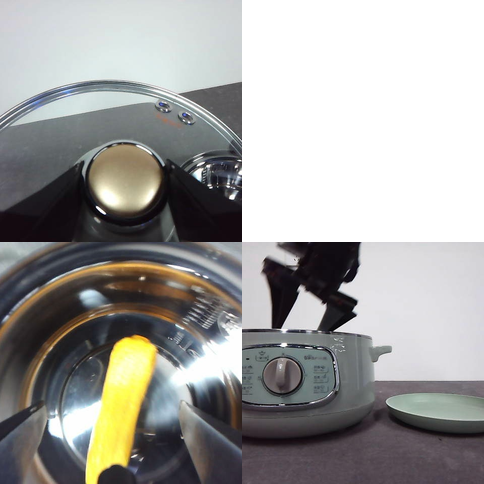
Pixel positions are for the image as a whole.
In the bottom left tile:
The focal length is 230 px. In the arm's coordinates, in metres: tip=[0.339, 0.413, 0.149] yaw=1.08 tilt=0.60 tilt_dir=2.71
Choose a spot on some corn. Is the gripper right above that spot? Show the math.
Corn: pixel (124, 398)
Spot straight below the gripper: (114, 409)
Offset right in the image ≈ 0.008 m
Offset up in the image ≈ 0.008 m
Image right, in the arm's axes = (cos(yaw), sin(yaw)) = (cos(1.08), sin(1.08)) = (0.471, 0.882)
Image up, in the arm's axes = (-sin(yaw), cos(yaw)) = (-0.882, 0.471)
Move = offset right × image right + offset up × image up = 0.008 × (0.471, 0.882) + 0.008 × (-0.882, 0.471) = (-0.003, 0.011) m
New position = tip + move = (0.339, 0.413) + (-0.003, 0.011) = (0.336, 0.424) m
Length of the move = √((-0.003)² + 0.011²) = 0.011 m
Lined up (within 0.02 m)? 0.011 < 0.02, so yes
